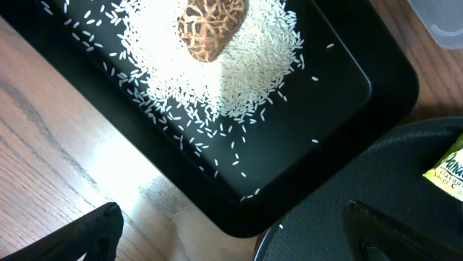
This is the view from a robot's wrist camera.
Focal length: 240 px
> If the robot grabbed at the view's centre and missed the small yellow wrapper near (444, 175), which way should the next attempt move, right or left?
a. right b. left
a.
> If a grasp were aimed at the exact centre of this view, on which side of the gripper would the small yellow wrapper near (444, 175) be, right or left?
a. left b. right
b.
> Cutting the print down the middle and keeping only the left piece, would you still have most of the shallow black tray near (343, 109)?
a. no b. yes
a.
